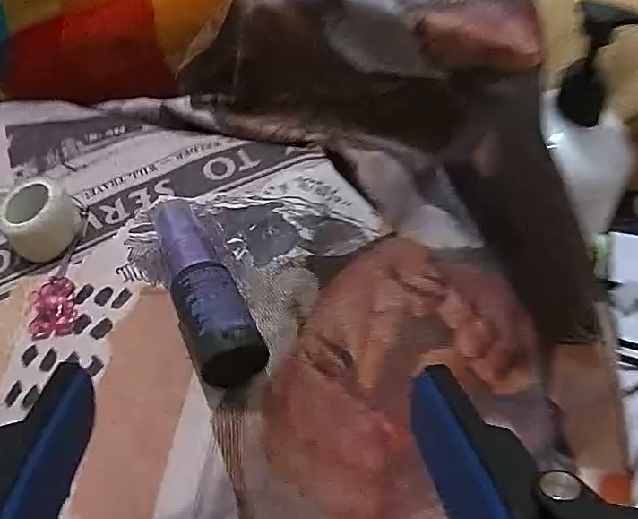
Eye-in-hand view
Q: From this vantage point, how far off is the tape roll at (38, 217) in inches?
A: 8.9
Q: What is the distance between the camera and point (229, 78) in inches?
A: 13.4
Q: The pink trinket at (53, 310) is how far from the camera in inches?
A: 8.8
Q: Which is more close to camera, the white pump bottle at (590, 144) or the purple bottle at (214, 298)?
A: purple bottle
